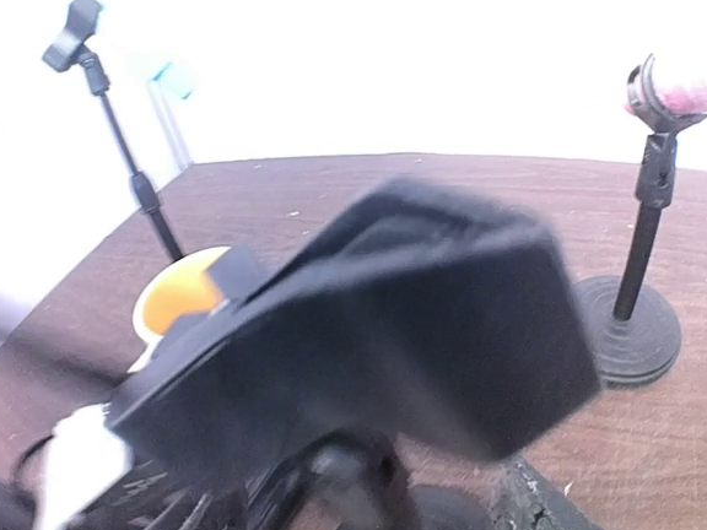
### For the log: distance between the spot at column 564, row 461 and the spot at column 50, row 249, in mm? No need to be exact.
763 mm.

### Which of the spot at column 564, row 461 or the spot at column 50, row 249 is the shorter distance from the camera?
The spot at column 564, row 461.

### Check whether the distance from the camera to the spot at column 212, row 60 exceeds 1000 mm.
No.

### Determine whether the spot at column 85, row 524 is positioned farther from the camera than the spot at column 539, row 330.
Yes.

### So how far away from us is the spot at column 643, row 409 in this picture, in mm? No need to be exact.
233 mm.

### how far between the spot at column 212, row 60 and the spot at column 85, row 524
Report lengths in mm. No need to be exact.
742 mm.

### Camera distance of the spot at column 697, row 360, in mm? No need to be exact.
243 mm.

